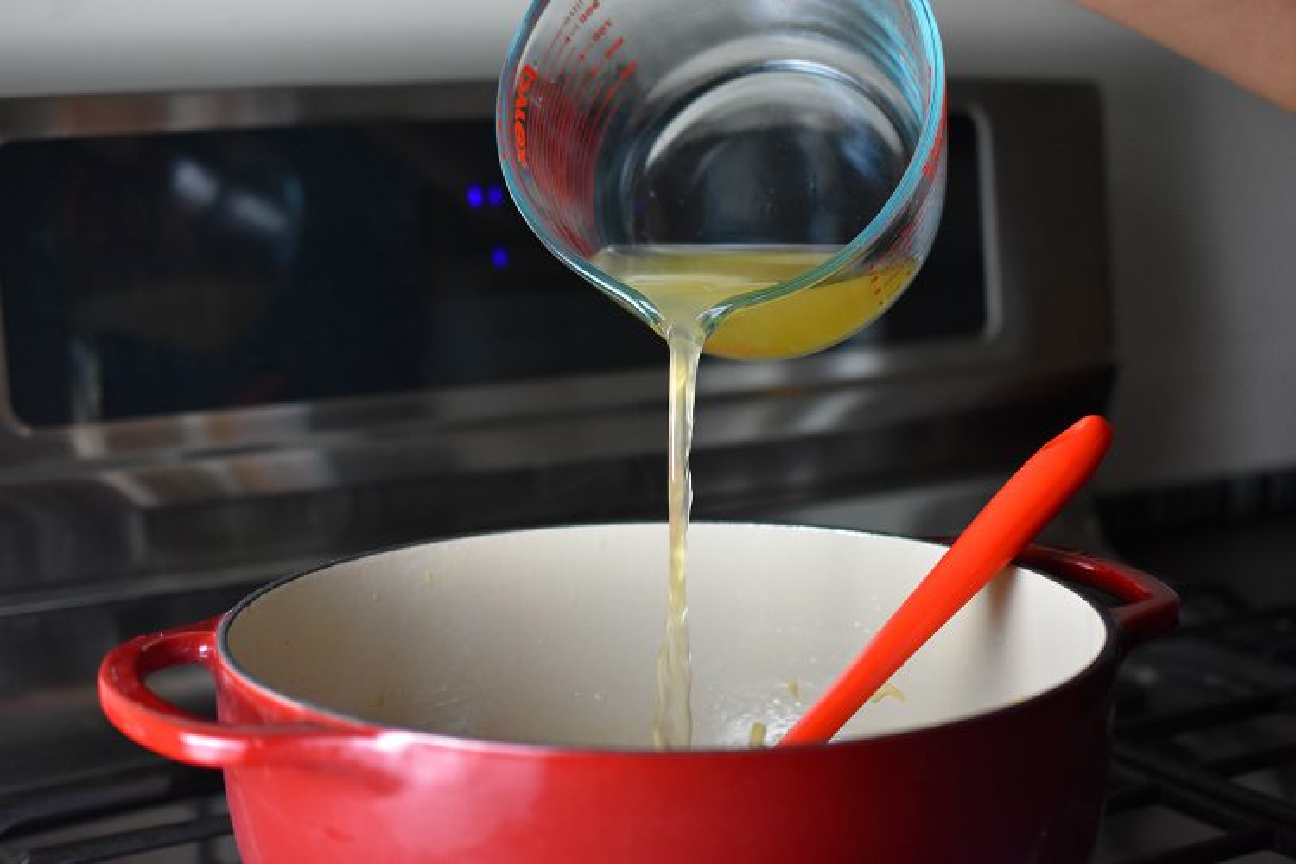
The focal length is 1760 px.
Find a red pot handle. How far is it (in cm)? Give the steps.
Position in the image: (213, 735)
Edge pixels: (99, 673), (396, 776)
Size in pixels = √((396 − 99)² + (776 − 673)²) = 314 px
Real size ≈ 8.5 cm
Distance from the camera = focal length × real size / size in pixels = 1760 × 8.5 / 314 = 47.6 cm
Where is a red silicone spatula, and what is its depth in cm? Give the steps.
Position in the image: (961, 572)
Edge pixels: (788, 745), (1103, 420)
Size in pixels = √((1103 − 788)² + (745 − 420)²) = 453 px
Real size ≈ 15.1 cm
Distance from the camera = focal length × real size / size in pixels = 1760 × 15.1 / 453 = 58.7 cm
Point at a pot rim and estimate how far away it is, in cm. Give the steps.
Position in the image: (569, 749)
Edge pixels: (230, 673), (1115, 659)
Size in pixels = √((1115 − 230)² + (673 − 659)²) = 885 px
Real size ≈ 23.7 cm
Distance from the camera = focal length × real size / size in pixels = 1760 × 23.7 / 885 = 47.1 cm
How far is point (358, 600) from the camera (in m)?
0.629
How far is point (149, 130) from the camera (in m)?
0.742
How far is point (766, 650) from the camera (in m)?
0.694
